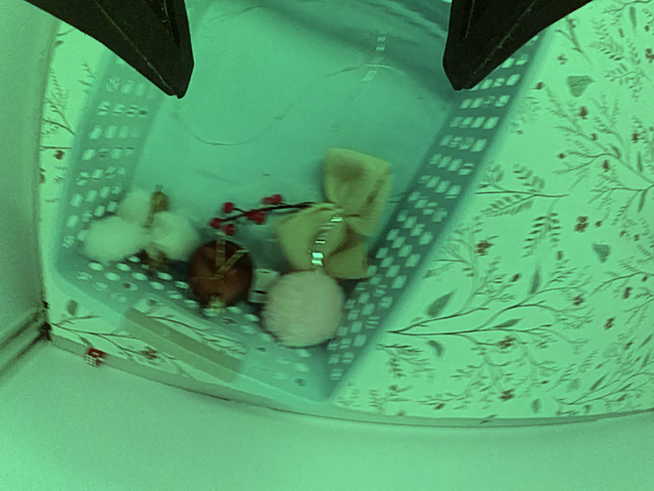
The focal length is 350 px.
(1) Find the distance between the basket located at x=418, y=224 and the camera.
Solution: 20.5 centimeters
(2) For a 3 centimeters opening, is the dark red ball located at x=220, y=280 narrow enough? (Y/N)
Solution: N
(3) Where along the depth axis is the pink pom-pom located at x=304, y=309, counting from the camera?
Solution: 22.7 centimeters
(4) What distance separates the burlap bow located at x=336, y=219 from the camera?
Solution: 23.4 centimeters
